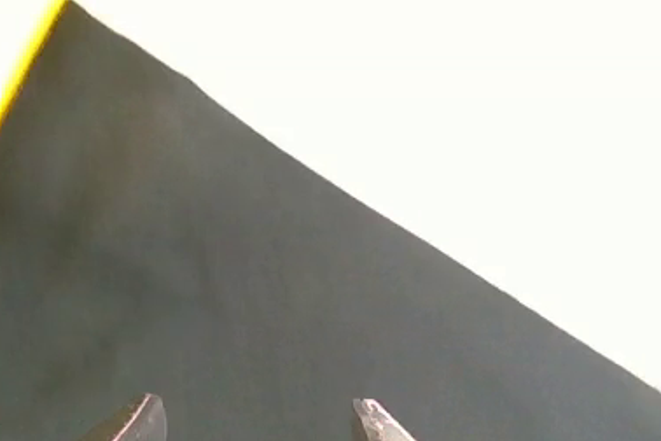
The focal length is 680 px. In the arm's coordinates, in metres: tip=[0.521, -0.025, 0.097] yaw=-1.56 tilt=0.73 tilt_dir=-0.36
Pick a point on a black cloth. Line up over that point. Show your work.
Black cloth: at (132, 245)
Where the gripper would land: (186, 332)
Offset right in the image ≈ -0.017 m
Offset up in the image ≈ 0.029 m
Image right, in the arm's axes = (cos(yaw), sin(yaw)) = (cos(-1.56), sin(-1.56)) = (0.011, -1.000)
Image up, in the arm's axes = (-sin(yaw), cos(yaw)) = (1.000, 0.011)
Move = offset right × image right + offset up × image up = -0.017 × (0.011, -1.000) + 0.029 × (1.000, 0.011) = (0.029, 0.017) m
New position = tip + move = (0.521, -0.025) + (0.029, 0.017) = (0.550, -0.008) m
Distance to move = √(0.029² + 0.017²) = 0.034 m
Lined up before the move (within 0.02 m)? 0.034 ≥ 0.02, so no
